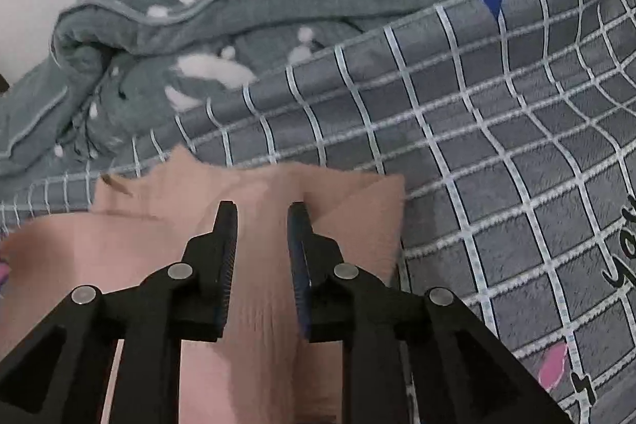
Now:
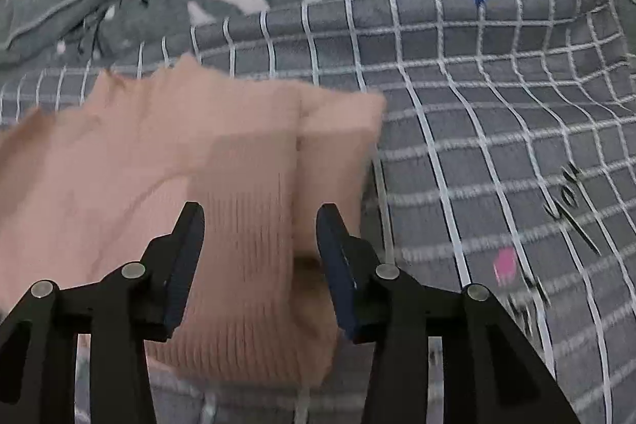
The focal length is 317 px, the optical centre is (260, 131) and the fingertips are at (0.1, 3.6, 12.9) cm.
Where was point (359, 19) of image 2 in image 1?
[356, 71]
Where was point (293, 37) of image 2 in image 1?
[286, 108]
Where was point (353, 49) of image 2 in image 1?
[357, 106]
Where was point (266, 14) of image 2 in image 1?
[249, 88]
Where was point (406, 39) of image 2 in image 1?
[418, 80]
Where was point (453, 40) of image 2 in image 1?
[473, 65]
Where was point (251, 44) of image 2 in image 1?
[243, 123]
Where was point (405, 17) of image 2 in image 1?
[411, 55]
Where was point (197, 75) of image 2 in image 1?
[192, 169]
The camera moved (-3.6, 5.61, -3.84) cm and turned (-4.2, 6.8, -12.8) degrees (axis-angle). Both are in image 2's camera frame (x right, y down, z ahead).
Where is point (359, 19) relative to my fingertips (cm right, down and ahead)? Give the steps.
Match in image 1: (356, 71)
Lens distortion: too large to triangulate
Estimated depth ~ 26.8 cm
Right of the camera ~ 9.1 cm
Down from the camera ~ -10.3 cm
From the fingertips = (right, down, depth) - fingertips = (9.1, -10.3, 26.8) - (0.1, 3.6, 12.9) = (9.0, -13.9, 13.9) cm
Between the fingers? no
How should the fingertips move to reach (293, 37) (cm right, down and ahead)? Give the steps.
Match in image 1: (286, 108)
Lens distortion: too large to triangulate
Estimated depth ~ 30.2 cm
Right of the camera ~ 3.3 cm
Down from the camera ~ -9.3 cm
From the fingertips = (right, down, depth) - fingertips = (3.3, -9.3, 30.2) - (0.1, 3.6, 12.9) = (3.2, -12.9, 17.3) cm
Between the fingers? no
